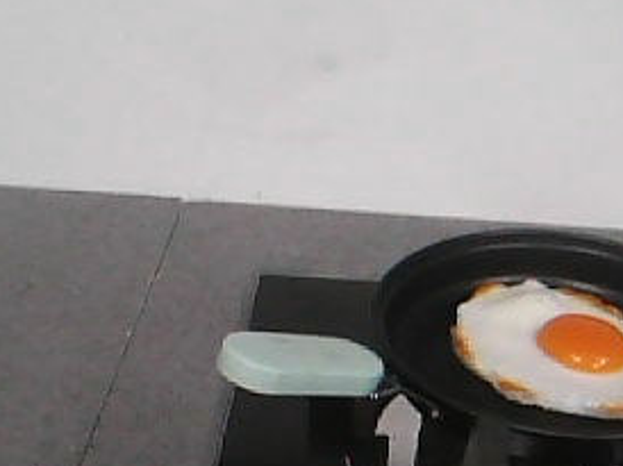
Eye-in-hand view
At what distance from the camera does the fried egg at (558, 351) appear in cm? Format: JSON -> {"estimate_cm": 46.5}
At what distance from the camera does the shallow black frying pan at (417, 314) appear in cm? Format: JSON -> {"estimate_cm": 49.3}
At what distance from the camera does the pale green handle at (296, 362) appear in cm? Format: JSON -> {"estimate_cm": 39.3}
